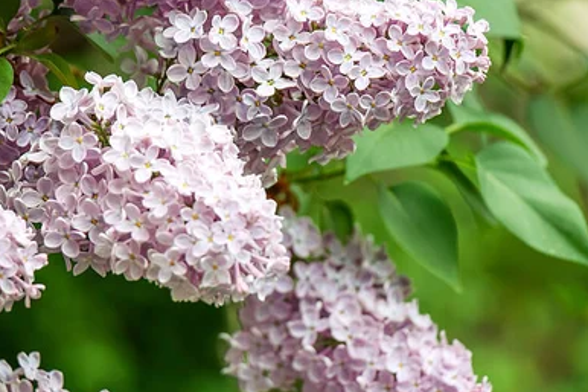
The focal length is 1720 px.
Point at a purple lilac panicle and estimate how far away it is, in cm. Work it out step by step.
Pixel: (148, 192)
Edges: (41, 138), (285, 266)
Size in pixels = sqrt((285 - 41)^2 + (266 - 138)^2) = 276 px
True size: about 9.7 cm
Depth = focal length * true size / size in pixels = 1720 * 9.7 / 276 = 60.4 cm
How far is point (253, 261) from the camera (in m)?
0.605
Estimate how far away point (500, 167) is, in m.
0.803
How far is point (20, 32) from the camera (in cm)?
66.8
